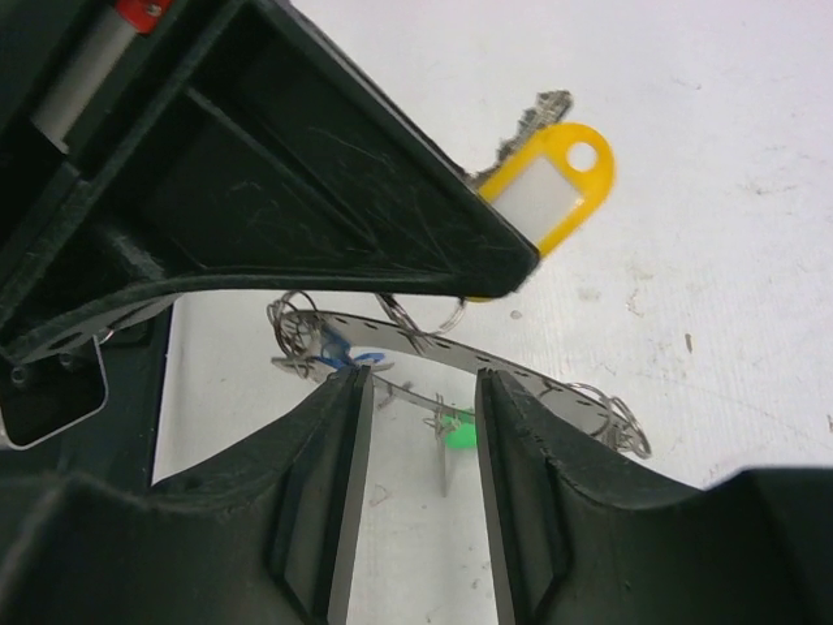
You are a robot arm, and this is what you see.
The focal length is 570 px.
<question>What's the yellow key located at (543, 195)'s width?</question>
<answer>I'd estimate 27 millimetres.</answer>
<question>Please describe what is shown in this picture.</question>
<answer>The dark fingers of a gripper are positioned above a pale, marked surface on which a metal strip holds keys with coloured tags, while a large dark structure extends in from the left.</answer>
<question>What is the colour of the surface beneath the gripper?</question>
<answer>Off-white with dark marks.</answer>
